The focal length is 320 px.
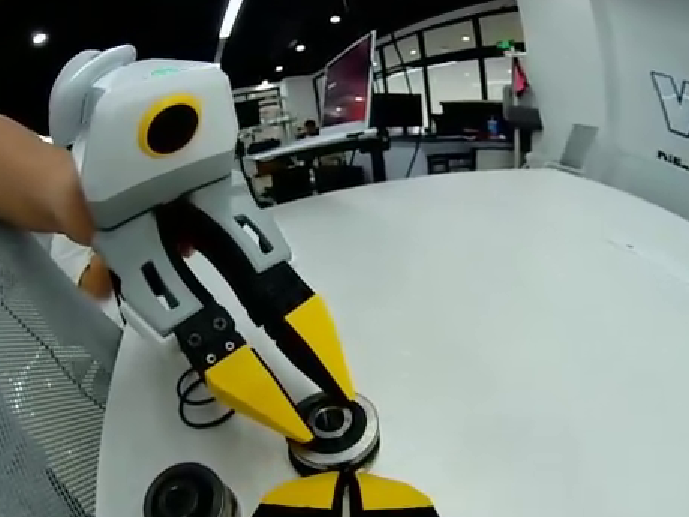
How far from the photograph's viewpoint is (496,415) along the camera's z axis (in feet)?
0.426

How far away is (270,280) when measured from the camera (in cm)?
13.6

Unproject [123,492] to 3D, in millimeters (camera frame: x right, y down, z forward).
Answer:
(-117, 113, 99)

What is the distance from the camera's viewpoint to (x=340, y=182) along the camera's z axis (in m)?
2.599

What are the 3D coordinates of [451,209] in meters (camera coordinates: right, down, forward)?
(0.161, -0.079, 0.461)

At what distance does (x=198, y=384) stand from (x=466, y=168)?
2262mm

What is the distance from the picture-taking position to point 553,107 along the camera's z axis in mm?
1754

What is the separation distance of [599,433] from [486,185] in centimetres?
59.7

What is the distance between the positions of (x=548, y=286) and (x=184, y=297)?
0.882 ft

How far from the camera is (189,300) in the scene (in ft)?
0.378

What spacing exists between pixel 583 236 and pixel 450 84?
12.794 ft

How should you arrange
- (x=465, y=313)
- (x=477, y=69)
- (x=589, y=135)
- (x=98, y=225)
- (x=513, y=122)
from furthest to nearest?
(x=477, y=69), (x=513, y=122), (x=589, y=135), (x=465, y=313), (x=98, y=225)

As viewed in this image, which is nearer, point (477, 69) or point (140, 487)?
point (140, 487)

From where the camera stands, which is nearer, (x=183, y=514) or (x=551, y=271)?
(x=183, y=514)

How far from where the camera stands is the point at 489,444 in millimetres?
116

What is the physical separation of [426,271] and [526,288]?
9.1cm

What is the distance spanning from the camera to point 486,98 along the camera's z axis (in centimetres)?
302.2

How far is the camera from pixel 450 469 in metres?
0.108

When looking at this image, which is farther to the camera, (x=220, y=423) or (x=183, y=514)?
(x=220, y=423)

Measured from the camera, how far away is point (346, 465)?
0.107m

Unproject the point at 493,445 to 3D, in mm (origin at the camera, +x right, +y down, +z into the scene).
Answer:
(69, 82, 114)

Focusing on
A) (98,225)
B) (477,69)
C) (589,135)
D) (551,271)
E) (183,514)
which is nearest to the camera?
(183,514)

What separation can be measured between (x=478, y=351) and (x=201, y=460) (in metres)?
0.169
